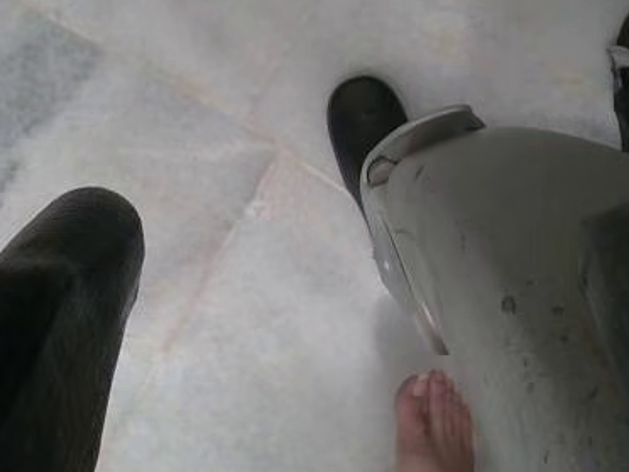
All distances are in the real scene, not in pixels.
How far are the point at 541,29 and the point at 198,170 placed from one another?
0.316m

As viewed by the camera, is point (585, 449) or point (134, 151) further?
point (134, 151)

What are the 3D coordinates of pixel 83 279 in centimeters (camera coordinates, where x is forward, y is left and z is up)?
(7.7, 2.6, -0.5)

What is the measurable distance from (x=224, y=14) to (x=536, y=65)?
0.874 ft

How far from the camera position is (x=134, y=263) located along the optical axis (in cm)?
10.0

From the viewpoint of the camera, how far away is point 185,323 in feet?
2.116

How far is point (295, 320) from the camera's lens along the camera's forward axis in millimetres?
641

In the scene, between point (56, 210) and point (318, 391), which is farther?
point (318, 391)

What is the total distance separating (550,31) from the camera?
1.857 ft

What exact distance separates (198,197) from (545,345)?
515mm

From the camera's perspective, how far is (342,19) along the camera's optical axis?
0.565m

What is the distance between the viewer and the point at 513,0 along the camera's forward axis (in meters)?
0.559

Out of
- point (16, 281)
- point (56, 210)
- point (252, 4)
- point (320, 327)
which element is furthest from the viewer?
point (320, 327)

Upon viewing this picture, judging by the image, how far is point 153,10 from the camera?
0.565 m

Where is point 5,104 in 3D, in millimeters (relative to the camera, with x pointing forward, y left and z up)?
(591, 268, 115)

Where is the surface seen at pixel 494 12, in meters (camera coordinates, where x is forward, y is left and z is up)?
(0.562, -0.150, 0.186)

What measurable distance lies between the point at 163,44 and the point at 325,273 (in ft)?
0.803

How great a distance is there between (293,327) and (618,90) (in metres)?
0.346

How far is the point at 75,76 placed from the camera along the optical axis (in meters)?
0.582

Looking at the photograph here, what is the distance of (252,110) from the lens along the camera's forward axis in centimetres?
58.8

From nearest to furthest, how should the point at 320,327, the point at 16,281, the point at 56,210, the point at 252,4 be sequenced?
the point at 16,281 → the point at 56,210 → the point at 252,4 → the point at 320,327

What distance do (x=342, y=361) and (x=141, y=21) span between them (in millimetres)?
352

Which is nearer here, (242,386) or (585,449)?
(585,449)
